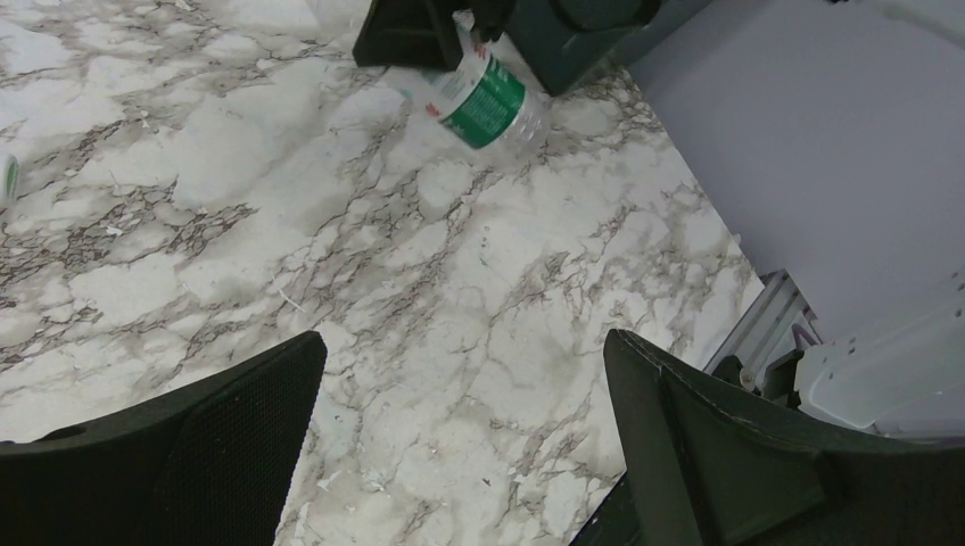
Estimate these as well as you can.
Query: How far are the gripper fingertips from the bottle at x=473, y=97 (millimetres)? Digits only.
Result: 250
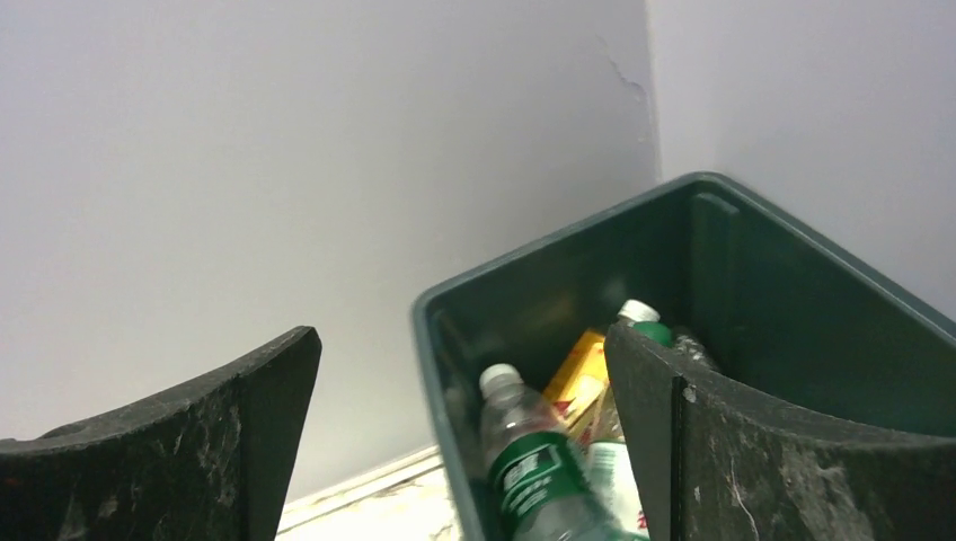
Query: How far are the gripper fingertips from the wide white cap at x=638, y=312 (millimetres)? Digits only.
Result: 302
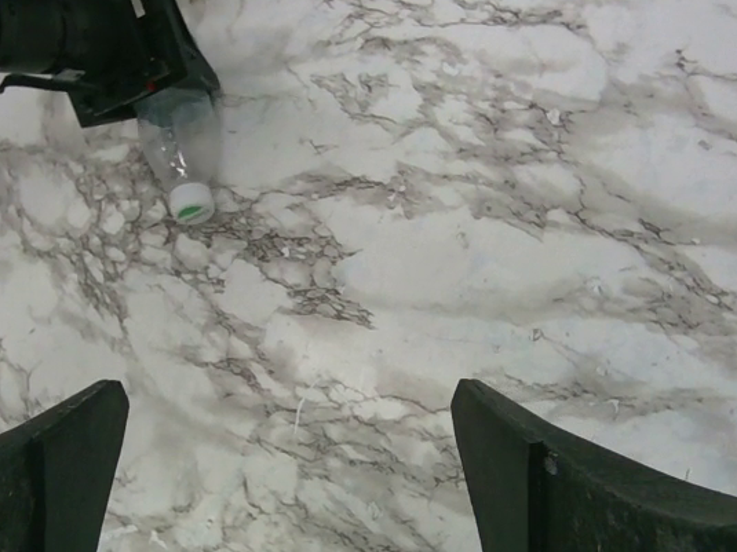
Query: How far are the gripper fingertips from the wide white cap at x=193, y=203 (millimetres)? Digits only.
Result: 354
